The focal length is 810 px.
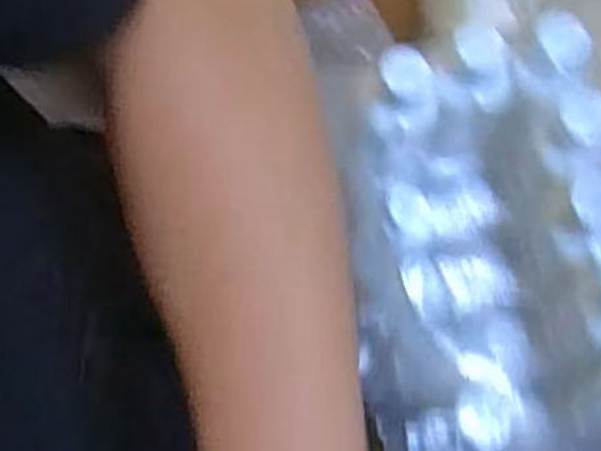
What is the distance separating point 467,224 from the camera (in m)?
0.746

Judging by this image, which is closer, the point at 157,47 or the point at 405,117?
the point at 157,47

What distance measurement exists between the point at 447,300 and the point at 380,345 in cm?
22.3

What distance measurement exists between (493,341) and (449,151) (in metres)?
0.178

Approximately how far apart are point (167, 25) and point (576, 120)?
45.3 centimetres

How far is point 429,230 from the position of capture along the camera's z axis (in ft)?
2.465

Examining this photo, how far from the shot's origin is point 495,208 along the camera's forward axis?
0.747 meters

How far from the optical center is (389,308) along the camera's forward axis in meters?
0.526

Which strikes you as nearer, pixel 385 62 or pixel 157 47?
pixel 157 47

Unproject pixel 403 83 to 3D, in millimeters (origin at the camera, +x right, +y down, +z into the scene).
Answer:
(79, -110, 624)

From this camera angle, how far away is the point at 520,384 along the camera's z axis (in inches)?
27.76

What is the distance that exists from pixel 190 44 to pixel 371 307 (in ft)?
1.026

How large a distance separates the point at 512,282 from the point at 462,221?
0.234 ft

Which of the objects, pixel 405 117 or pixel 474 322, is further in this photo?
pixel 474 322

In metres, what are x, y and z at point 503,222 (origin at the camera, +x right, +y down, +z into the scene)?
(0.185, -0.003, 0.741)

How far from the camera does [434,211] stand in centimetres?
75.5

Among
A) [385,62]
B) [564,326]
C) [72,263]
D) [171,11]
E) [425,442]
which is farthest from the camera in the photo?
[564,326]

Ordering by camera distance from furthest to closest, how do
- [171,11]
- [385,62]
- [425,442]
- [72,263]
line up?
[385,62]
[425,442]
[72,263]
[171,11]

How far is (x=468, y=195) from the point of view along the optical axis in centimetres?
75.5

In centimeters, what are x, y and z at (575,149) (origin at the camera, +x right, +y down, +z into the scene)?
(21.1, -5.9, 62.1)

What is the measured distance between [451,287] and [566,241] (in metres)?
0.133

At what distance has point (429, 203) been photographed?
2.481 ft

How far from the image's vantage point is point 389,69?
0.618 meters
